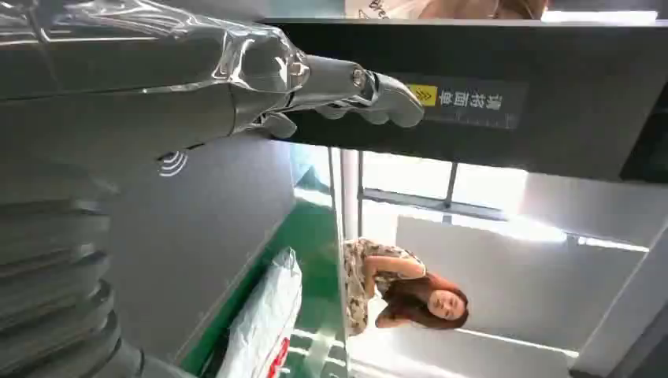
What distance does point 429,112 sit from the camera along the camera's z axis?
360 millimetres

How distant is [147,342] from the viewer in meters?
0.31

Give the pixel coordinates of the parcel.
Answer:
(264, 318)

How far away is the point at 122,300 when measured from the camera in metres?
0.27
